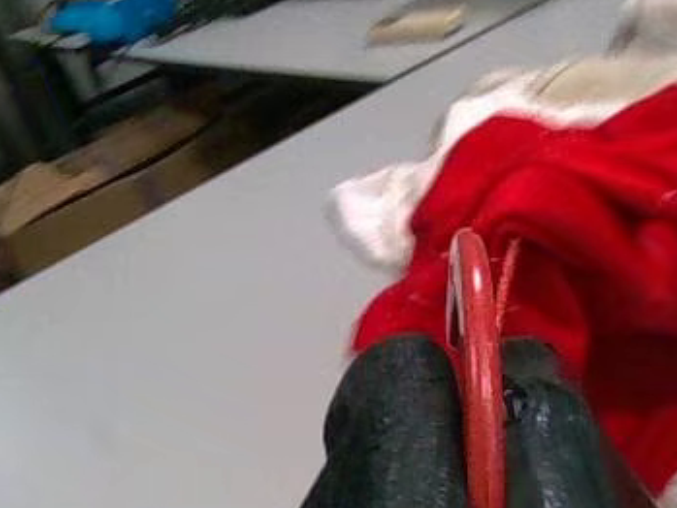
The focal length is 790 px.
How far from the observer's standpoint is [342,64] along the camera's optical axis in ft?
2.961

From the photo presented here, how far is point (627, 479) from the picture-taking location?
63 mm

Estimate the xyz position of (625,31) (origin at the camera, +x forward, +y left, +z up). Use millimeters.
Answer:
(588, -215, 165)

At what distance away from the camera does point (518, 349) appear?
0.256 feet

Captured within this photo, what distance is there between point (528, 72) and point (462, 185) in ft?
0.689

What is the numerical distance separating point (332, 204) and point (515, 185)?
36.0 cm

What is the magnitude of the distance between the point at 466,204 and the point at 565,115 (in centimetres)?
15.4

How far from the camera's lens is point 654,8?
1.898 ft

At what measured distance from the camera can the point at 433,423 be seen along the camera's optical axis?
0.224ft

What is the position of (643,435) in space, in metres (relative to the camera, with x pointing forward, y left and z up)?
(0.281, -0.113, -0.067)

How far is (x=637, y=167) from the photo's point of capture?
0.261m

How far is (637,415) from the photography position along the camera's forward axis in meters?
0.282

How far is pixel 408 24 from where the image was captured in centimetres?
90.0

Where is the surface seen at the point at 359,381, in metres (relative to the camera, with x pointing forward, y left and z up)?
(0.078, -0.002, -0.013)

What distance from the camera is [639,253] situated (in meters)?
0.241
